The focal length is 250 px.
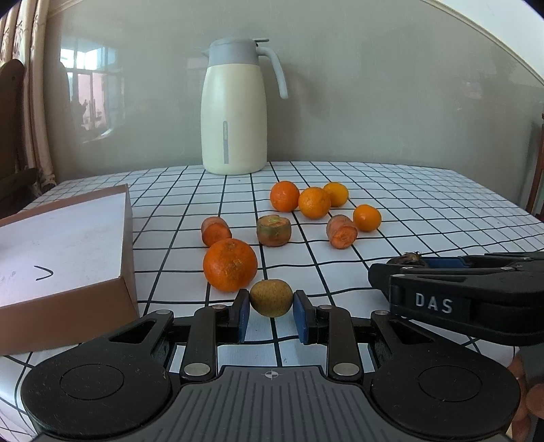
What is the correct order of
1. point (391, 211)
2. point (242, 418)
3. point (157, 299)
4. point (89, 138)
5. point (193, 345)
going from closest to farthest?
point (242, 418) < point (193, 345) < point (157, 299) < point (391, 211) < point (89, 138)

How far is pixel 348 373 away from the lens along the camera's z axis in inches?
2.31

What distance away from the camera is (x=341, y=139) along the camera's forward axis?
59.8 cm

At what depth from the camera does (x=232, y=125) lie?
426 mm

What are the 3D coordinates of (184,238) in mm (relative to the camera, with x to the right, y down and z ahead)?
(-96, 4, 269)

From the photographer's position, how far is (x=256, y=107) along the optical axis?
17.07 inches

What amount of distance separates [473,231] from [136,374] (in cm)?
41.2

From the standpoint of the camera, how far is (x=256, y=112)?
439 millimetres

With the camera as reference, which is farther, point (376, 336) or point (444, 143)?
point (444, 143)

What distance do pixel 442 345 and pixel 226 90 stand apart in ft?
1.539

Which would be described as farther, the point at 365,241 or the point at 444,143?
the point at 444,143

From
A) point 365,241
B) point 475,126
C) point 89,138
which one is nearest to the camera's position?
point 365,241

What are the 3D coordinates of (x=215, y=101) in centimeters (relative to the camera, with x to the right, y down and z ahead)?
(-10.3, -24.2, 41.1)

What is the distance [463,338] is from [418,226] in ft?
0.612

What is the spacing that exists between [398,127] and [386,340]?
689 millimetres

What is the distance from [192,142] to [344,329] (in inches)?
23.00

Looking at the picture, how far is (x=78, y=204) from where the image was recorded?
261mm

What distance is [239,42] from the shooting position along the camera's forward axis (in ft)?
1.199

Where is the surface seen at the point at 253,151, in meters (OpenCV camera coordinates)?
(-0.035, -0.158, 0.469)

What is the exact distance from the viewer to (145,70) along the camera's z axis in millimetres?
462

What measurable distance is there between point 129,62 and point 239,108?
0.351 metres

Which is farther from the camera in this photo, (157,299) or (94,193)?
(94,193)

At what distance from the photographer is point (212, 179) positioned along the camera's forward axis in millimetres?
462
